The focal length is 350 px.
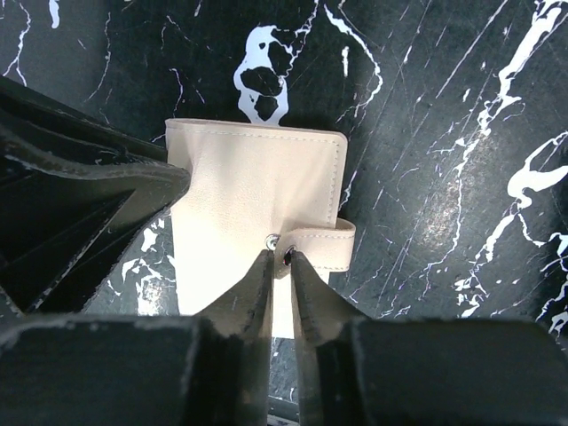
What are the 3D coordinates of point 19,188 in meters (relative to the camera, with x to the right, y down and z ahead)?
(-0.061, -0.006, 0.078)

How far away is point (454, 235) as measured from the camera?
0.553 ft

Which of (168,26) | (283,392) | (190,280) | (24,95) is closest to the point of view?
(24,95)

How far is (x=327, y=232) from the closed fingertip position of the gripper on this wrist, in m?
0.023

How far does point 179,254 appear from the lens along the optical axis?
0.550ft

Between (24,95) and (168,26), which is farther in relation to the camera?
(168,26)

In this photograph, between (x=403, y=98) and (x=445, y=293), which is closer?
(x=403, y=98)

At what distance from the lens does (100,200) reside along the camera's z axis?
0.105m

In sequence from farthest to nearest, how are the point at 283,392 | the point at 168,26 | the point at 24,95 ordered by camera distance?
the point at 283,392 → the point at 168,26 → the point at 24,95

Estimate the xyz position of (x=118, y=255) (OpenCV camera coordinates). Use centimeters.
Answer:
(-6.1, 1.4, 12.6)

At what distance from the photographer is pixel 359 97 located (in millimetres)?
146

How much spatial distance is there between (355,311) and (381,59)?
0.104 m

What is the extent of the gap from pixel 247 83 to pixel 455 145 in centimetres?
9.4

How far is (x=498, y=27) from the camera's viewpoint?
0.132 meters

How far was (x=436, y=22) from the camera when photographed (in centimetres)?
13.3

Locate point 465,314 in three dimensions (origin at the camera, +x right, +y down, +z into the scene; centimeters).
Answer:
(9.6, 5.3, 18.7)

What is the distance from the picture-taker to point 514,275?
17.5 centimetres

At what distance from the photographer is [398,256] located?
175mm

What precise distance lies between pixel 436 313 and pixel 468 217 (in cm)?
5.7

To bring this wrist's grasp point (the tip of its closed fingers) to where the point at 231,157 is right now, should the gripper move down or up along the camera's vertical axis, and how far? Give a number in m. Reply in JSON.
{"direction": "up", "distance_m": 0.044}

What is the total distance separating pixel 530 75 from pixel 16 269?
0.619ft

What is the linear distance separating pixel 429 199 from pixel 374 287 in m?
0.054

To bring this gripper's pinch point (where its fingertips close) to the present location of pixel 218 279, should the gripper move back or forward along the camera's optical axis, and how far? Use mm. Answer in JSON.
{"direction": "forward", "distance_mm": 22}

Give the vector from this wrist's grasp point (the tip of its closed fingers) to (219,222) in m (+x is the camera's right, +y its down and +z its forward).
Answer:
(-0.029, -0.017, 0.009)

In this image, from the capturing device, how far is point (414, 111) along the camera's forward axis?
14.7cm

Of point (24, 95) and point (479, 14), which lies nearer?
point (24, 95)

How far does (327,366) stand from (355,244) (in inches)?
5.12
